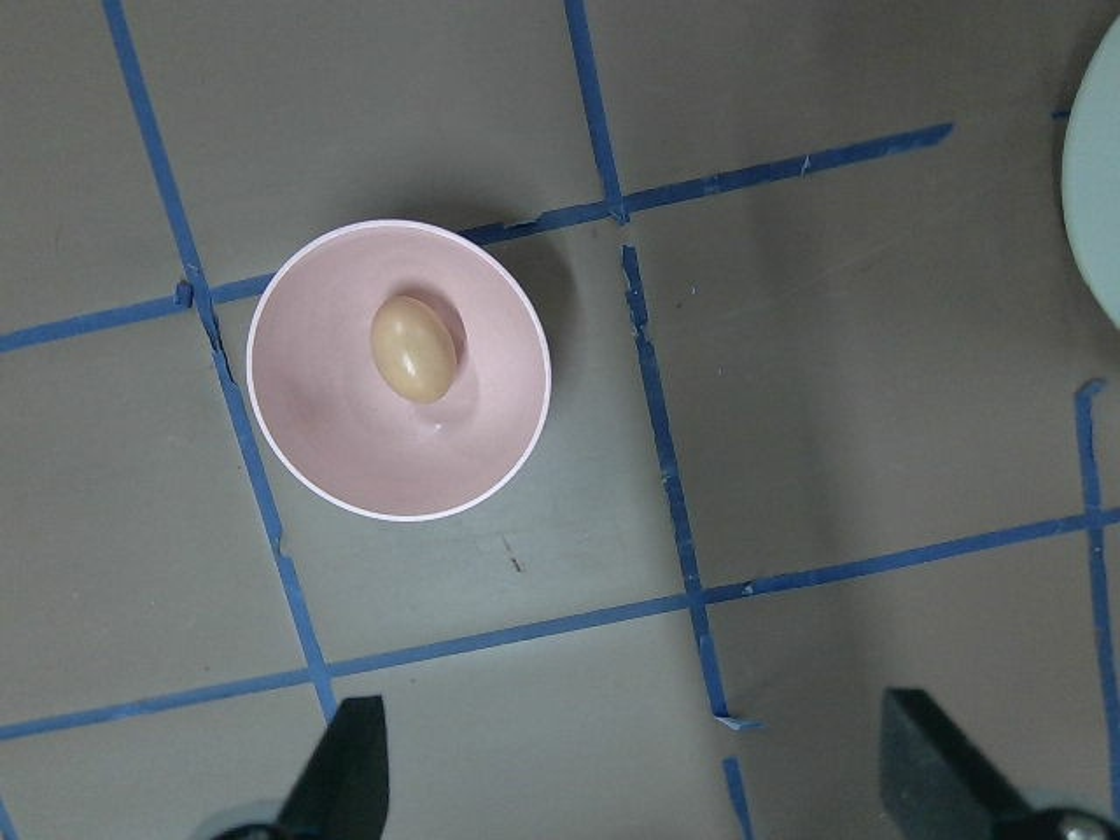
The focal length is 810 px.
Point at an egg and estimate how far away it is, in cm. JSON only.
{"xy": [410, 340], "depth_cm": 42.4}
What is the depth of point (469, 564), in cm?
48.9
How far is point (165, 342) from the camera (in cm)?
46.1
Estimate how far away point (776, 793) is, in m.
0.521
